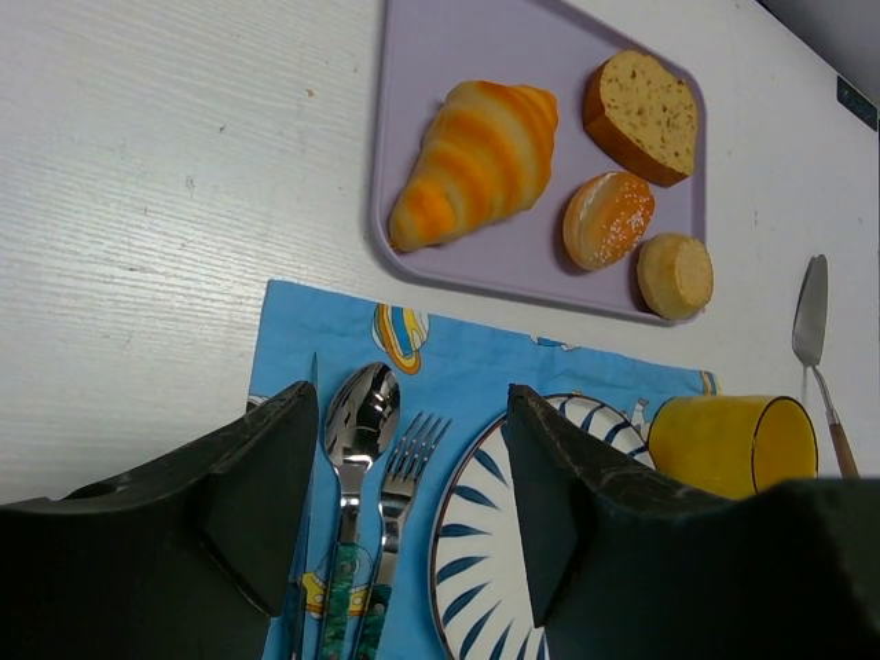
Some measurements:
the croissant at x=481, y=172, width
~7.8 centimetres
